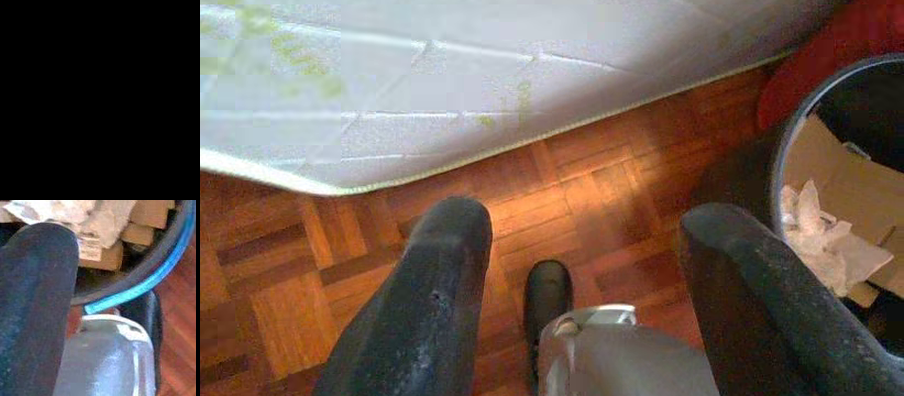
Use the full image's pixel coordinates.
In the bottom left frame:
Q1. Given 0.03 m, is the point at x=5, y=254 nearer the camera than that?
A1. No

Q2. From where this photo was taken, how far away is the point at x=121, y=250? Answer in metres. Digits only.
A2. 0.464

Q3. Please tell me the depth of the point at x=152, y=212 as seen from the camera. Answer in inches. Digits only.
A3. 17.3

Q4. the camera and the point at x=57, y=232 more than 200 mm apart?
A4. No

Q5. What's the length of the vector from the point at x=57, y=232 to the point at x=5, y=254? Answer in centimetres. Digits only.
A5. 1.7

